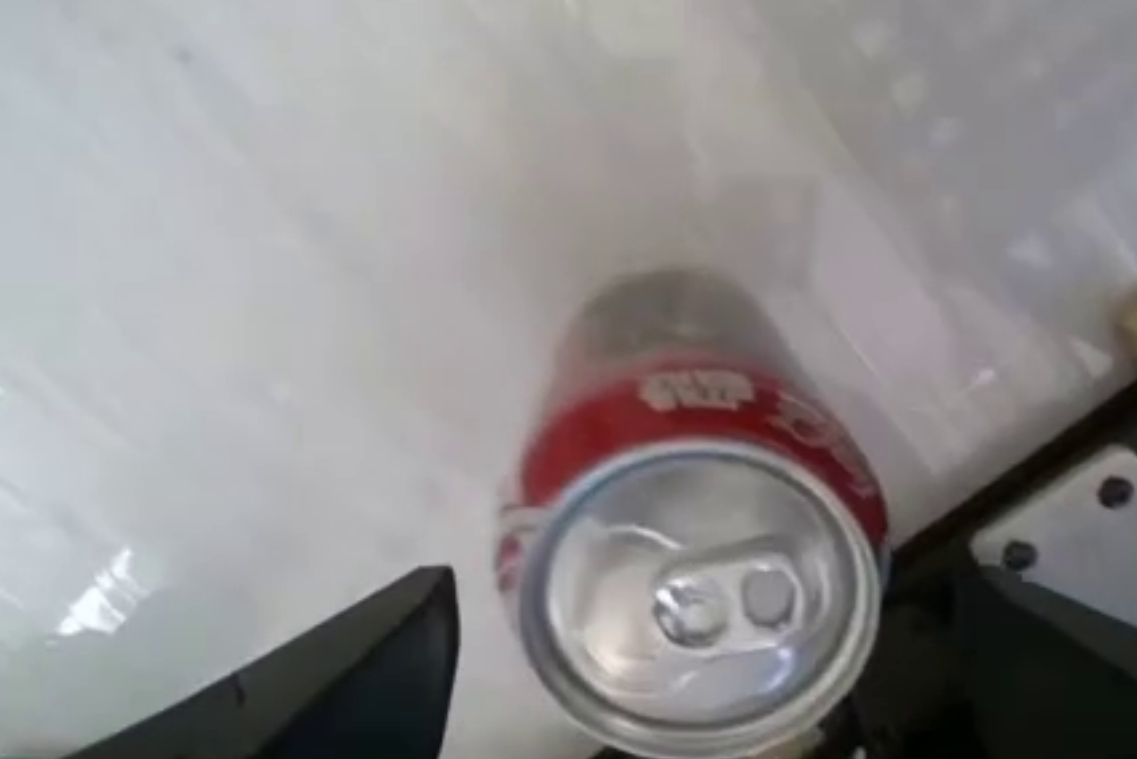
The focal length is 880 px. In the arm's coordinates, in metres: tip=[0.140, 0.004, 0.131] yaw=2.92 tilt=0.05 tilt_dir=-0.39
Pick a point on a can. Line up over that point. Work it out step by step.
Can: pixel (693, 529)
Going straight down, the gripper lands at: (712, 517)
Gap right in the image ≈ -0.003 m
Gap up in the image ≈ -0.002 m
Image right, in the arm's axes = (cos(yaw), sin(yaw)) = (cos(2.92), sin(2.92)) = (-0.976, 0.220)
Image up, in the arm's axes = (-sin(yaw), cos(yaw)) = (-0.220, -0.976)
Move = gap right × image right + gap up × image up = -0.003 × (-0.976, 0.220) + (-0.002) × (-0.220, -0.976) = (0.003, 0.001) m
Target = tip + move = (0.140, 0.004) + (0.003, 0.001) = (0.143, 0.005) m
Distance to move = √(0.003² + 0.001²) = 0.003 m
Lined up already (within 0.02 m)? 0.003 < 0.02, so yes
